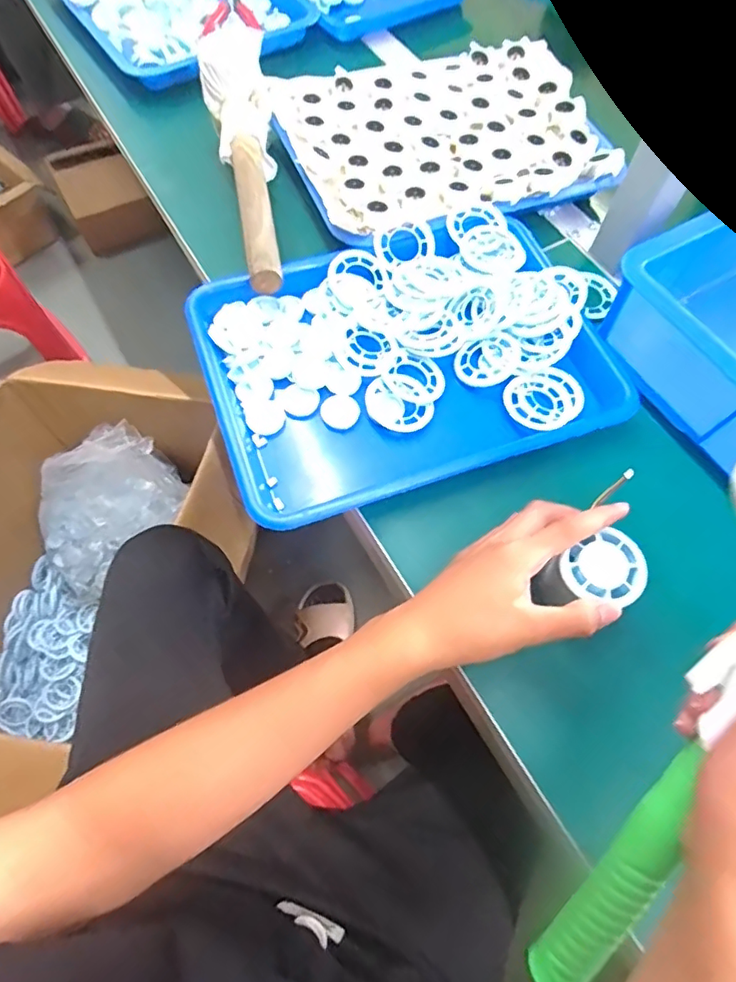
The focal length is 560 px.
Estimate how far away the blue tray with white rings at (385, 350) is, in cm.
49.1
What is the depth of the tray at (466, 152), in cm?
60.9
